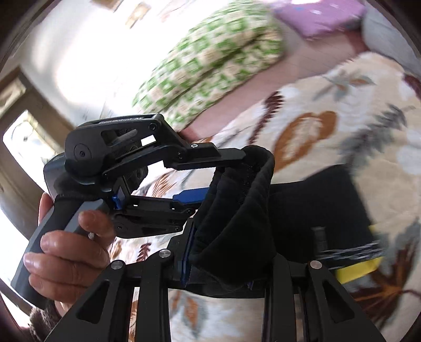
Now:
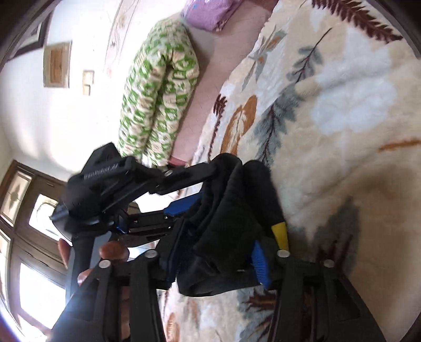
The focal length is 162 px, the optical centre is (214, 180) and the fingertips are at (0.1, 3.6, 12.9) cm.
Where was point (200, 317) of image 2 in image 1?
[207, 322]
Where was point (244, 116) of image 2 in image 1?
[317, 123]
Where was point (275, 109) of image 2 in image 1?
[369, 136]
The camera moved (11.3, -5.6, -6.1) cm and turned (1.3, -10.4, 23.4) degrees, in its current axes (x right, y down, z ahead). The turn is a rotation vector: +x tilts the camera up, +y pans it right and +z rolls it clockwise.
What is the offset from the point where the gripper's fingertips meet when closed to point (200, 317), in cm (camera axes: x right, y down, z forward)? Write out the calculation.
In image 1: (207, 322)
Lens distortion: too large to triangulate
Depth by eye ≈ 19.7 cm
Right of the camera ≈ -2.3 cm
Down from the camera ≈ 22.8 cm
From the fingertips = (right, down, depth) − fingertips = (-2.3, 22.8, 19.7) − (0.1, 3.6, 12.9) = (-2.4, 19.2, 6.8) cm
Between the fingers? no
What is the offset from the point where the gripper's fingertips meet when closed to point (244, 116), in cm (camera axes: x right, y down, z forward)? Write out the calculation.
In image 1: (317, 123)
Lens distortion: too large to triangulate
Depth by eye ≈ 25.8 cm
Right of the camera ≈ 5.0 cm
Down from the camera ≈ -11.0 cm
From the fingertips = (right, down, depth) − fingertips = (5.0, -11.0, 25.8) − (0.1, 3.6, 12.9) = (4.9, -14.6, 12.9) cm
Between the fingers? no
